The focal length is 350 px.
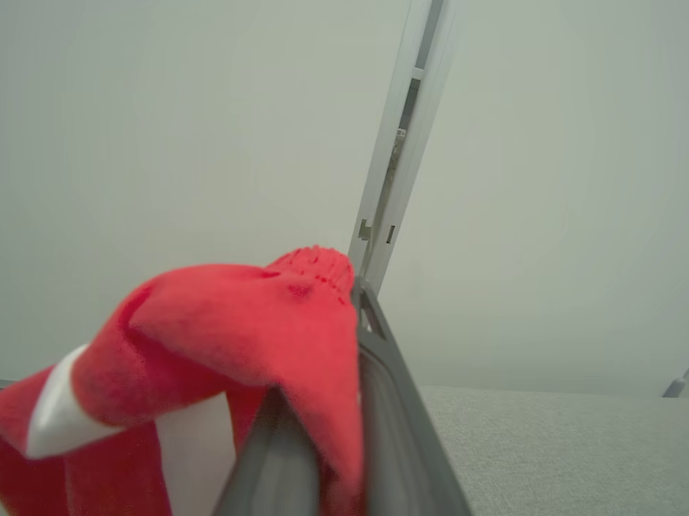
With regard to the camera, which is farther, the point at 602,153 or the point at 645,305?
the point at 645,305

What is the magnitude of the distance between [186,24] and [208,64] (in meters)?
0.056

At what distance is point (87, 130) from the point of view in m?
0.531

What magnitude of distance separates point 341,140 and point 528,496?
1.765 feet

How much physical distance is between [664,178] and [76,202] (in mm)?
1065

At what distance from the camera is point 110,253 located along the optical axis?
594 mm

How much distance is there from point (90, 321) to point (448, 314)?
2.256ft

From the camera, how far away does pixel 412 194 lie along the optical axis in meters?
0.642

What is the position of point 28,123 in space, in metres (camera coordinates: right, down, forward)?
(-0.475, -0.204, 0.513)

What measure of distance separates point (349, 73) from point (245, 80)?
0.159 meters

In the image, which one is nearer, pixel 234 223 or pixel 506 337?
pixel 234 223

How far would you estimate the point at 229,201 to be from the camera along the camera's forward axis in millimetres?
602

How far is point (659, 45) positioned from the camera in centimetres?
61.8

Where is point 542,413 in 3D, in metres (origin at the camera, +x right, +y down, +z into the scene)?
(0.262, 0.206, 0.459)

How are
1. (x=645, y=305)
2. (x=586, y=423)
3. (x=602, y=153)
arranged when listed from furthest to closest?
1. (x=645, y=305)
2. (x=602, y=153)
3. (x=586, y=423)

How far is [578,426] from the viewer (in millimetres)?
448

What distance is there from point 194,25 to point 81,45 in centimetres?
16.1

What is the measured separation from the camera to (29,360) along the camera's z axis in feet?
2.046

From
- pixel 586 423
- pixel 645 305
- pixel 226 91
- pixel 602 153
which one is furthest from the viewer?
pixel 645 305

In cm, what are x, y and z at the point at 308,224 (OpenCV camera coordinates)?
(-6.5, -5.9, 63.9)

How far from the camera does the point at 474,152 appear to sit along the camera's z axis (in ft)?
2.051

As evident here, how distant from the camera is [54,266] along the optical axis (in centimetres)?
58.4

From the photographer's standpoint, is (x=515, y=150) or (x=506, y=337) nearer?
(x=515, y=150)
